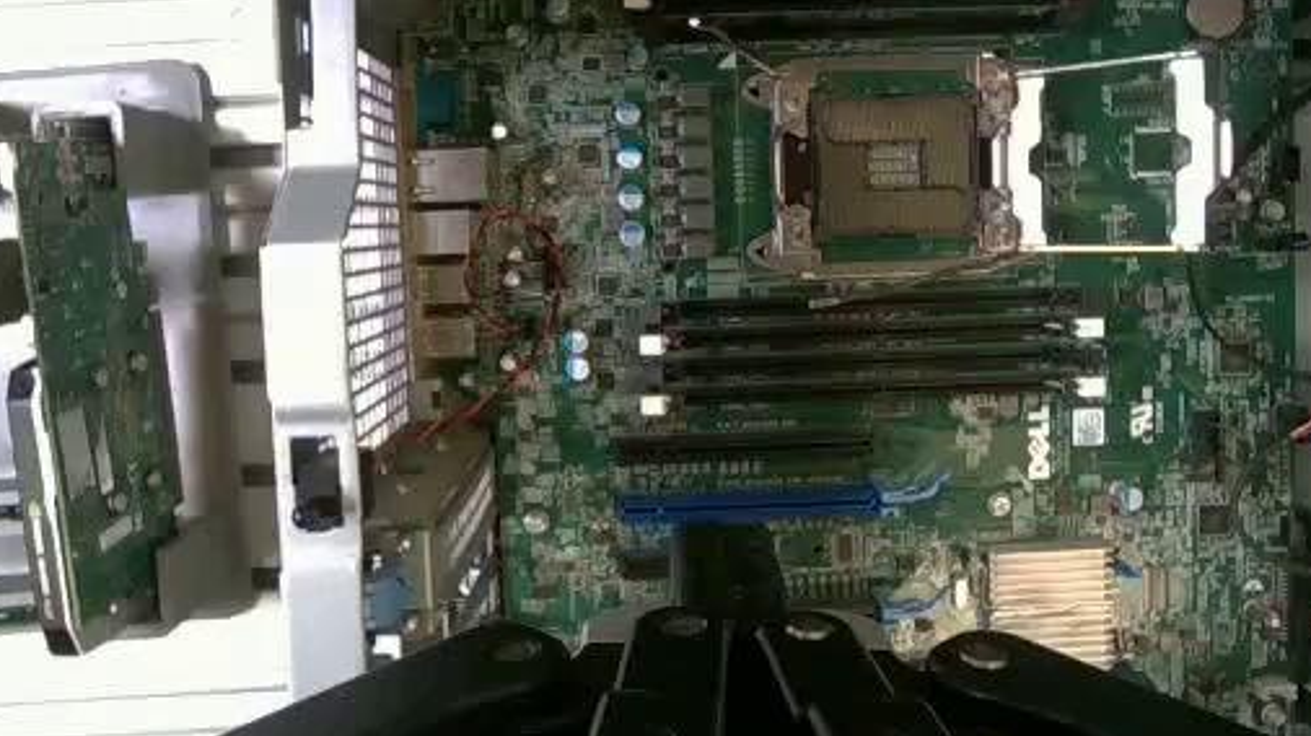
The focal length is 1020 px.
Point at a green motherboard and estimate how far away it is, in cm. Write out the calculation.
Location: (1112, 164)
Edge pixels: (421, 324), (1295, 312)
Span in pixels = sqrt((1295 - 421)**2 + (324 - 312)**2) = 874 px
Physical span ~ 30.6 cm
Distance from the camera = focal length * physical span / span in pixels = 1020 * 30.6 / 874 = 35.7 cm
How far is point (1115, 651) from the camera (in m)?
0.363
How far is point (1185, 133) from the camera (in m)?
0.354
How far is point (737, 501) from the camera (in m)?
0.359
